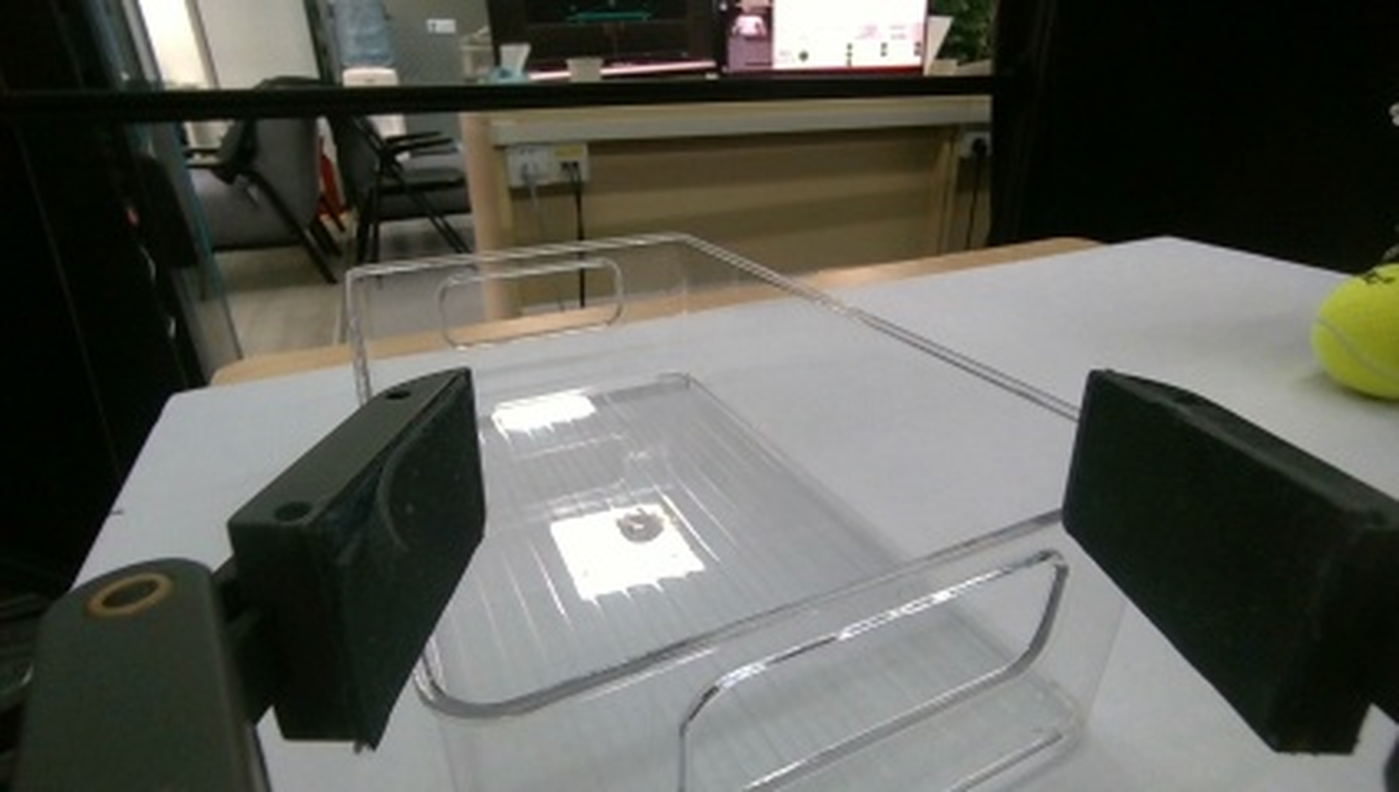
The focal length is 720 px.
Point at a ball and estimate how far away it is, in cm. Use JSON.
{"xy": [1361, 331], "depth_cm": 34.2}
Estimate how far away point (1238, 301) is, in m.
0.510
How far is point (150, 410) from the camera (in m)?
1.153
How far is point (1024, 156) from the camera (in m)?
1.186
